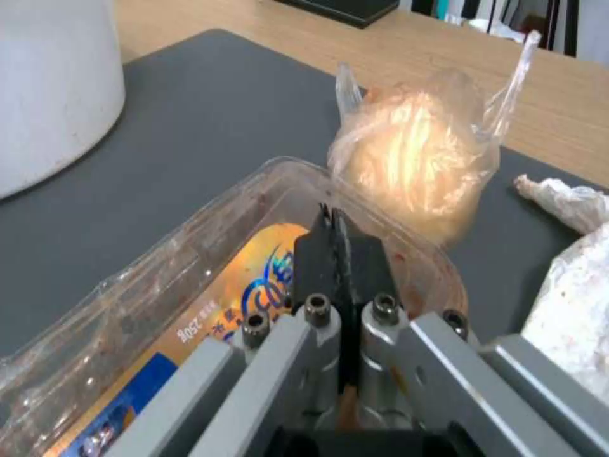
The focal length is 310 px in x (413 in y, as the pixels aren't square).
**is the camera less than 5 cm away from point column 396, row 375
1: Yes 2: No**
2

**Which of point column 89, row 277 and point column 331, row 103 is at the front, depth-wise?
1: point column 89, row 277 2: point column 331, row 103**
1

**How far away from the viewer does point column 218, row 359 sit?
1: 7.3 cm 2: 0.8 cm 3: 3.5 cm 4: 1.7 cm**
1

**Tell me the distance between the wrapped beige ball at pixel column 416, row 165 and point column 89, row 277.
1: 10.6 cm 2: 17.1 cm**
2

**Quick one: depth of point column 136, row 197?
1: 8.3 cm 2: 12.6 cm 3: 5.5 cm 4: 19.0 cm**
4

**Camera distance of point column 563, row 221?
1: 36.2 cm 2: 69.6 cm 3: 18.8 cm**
3

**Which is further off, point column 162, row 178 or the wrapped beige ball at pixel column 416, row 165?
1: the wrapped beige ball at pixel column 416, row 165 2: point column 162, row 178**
2

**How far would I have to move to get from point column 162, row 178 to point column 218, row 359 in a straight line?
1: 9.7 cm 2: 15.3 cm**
2

